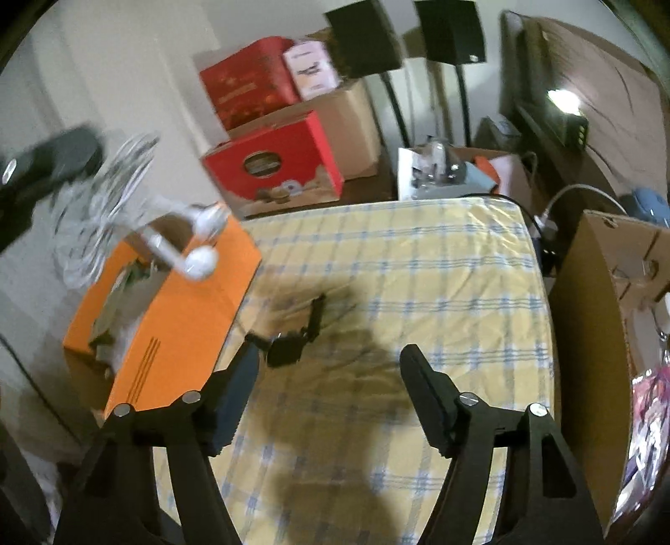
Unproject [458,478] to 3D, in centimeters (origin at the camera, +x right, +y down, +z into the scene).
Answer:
(3.0, 4.6, 4.0)

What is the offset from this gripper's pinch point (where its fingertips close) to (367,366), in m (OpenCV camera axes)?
(0.029, 0.032, 0.063)

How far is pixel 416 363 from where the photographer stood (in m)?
0.092

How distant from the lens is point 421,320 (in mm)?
199

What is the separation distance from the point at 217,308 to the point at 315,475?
17.9cm

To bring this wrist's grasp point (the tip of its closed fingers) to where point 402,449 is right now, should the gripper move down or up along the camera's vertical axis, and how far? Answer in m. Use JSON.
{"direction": "down", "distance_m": 0.080}

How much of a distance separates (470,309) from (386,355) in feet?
0.259

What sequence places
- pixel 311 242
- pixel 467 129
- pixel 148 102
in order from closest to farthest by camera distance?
pixel 311 242, pixel 148 102, pixel 467 129

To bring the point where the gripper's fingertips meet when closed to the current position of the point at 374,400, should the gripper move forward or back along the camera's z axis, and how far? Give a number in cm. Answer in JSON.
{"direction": "forward", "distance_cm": 4.3}

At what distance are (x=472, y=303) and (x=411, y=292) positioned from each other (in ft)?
0.184

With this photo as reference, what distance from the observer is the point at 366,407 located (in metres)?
0.171

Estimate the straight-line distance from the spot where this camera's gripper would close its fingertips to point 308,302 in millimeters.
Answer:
124

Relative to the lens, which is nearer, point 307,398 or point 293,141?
point 307,398

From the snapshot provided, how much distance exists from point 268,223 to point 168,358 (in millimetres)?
240

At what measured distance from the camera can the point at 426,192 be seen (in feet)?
1.589

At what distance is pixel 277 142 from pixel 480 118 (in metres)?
0.781

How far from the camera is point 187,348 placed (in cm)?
20.3

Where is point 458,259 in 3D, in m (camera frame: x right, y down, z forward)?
(0.123, -0.018, 0.222)

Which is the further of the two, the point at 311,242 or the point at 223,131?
the point at 223,131

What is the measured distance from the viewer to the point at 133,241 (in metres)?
0.370

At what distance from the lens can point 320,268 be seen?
272 mm

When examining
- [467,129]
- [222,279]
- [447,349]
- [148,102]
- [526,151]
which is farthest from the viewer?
[467,129]

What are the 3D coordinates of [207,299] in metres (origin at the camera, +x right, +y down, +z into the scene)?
(-0.117, 0.020, 0.229)

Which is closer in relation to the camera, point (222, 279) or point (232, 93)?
point (222, 279)

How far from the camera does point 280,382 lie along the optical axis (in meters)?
0.205

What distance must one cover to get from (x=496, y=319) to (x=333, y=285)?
0.154m

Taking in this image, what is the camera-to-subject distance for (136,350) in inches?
6.03
